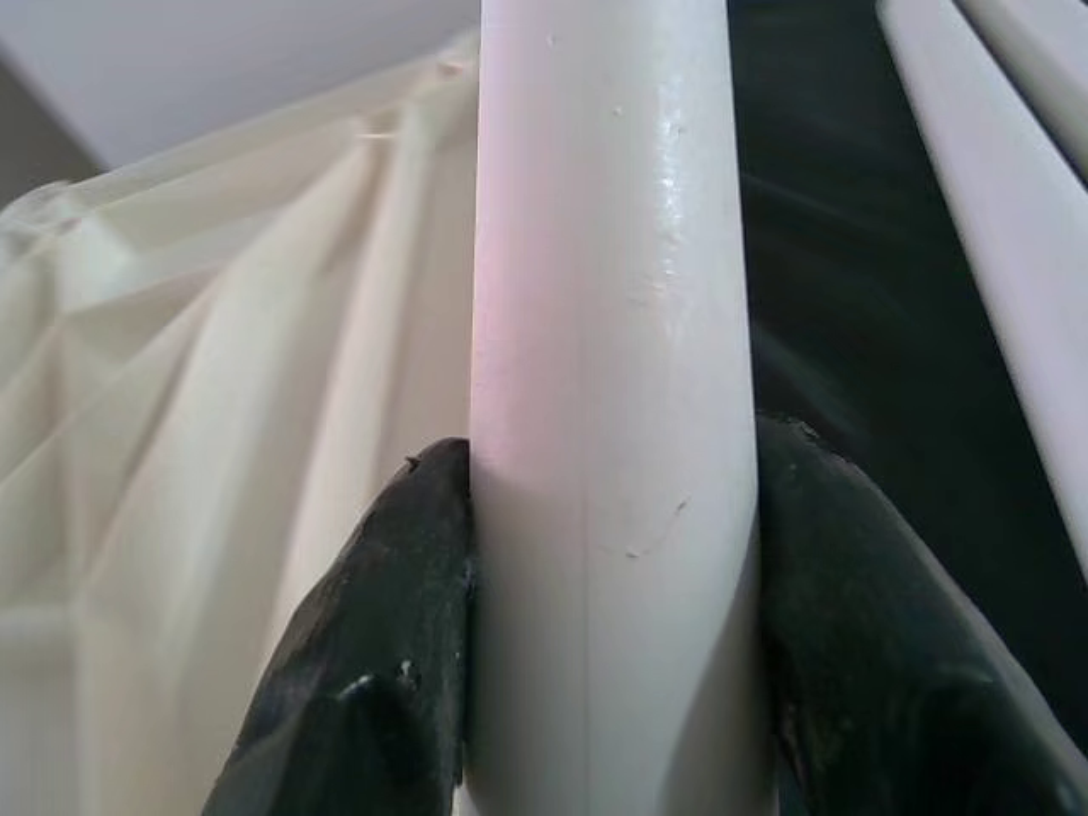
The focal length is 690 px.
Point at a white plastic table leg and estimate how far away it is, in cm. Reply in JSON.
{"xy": [614, 468], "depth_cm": 6.8}
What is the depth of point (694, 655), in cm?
6.6
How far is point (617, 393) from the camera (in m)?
0.07
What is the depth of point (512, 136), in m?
0.08
